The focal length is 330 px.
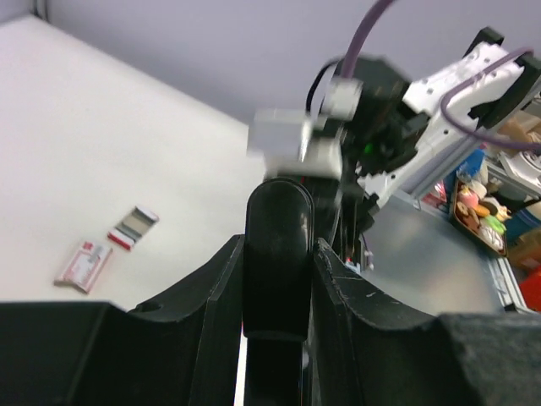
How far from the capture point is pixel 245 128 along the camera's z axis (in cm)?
77.0

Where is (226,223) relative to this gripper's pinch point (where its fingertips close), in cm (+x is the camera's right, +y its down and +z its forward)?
(-8.5, 1.5, 41.9)

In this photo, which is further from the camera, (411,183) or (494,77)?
(411,183)

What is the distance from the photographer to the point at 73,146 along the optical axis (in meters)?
0.536

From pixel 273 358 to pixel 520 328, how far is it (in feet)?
0.418

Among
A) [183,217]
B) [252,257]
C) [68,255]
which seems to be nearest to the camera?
[252,257]

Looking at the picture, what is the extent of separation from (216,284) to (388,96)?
0.227 metres

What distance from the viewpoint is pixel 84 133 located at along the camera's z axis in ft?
1.851

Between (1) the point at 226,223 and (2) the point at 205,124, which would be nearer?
(1) the point at 226,223

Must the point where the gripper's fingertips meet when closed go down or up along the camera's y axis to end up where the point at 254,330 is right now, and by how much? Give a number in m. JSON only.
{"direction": "down", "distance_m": 0.034}

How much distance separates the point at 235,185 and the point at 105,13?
0.498 m

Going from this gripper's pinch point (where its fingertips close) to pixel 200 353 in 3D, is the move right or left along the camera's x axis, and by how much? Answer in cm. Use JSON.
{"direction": "left", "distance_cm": 1.7}

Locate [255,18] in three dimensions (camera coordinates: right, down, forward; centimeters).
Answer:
(-4.0, -38.2, 67.6)

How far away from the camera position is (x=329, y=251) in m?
0.122

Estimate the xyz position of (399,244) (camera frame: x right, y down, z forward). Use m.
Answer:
(0.279, 0.091, 0.739)

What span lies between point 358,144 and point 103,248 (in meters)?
0.357

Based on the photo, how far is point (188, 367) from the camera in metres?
0.061

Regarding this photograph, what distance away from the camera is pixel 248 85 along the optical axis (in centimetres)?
77.3

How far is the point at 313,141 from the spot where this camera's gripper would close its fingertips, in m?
0.093

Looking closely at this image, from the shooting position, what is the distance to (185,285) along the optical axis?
9.1 cm

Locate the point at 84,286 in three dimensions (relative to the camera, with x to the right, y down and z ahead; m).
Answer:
(-0.234, 0.102, 0.403)

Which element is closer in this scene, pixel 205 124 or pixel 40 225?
pixel 40 225

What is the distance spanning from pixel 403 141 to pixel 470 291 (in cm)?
57.0

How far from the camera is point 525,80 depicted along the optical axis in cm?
41.1

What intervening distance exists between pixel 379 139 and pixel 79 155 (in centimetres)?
46.7

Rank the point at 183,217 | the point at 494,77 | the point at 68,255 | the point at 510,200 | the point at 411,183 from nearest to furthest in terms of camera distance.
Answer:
1. the point at 494,77
2. the point at 68,255
3. the point at 183,217
4. the point at 411,183
5. the point at 510,200

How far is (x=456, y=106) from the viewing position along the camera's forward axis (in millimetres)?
388
